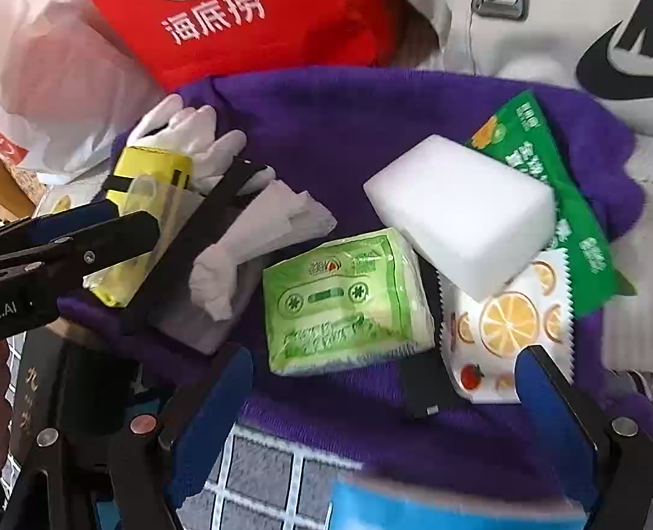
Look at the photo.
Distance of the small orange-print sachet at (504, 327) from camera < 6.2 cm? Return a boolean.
false
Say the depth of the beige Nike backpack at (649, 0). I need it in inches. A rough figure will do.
It's roughly 4 in from the lens.
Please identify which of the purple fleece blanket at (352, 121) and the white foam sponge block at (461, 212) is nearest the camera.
The white foam sponge block, it seems.
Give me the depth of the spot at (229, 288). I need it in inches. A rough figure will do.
8 in or so.
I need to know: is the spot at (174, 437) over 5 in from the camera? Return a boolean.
false
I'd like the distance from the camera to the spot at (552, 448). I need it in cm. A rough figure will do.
Depth: 7 cm.
